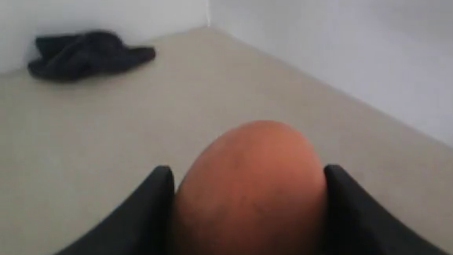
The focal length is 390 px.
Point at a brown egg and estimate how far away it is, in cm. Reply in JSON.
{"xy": [246, 228], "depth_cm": 8.6}
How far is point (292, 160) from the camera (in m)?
0.10
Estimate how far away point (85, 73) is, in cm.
65.9
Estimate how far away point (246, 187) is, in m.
0.09
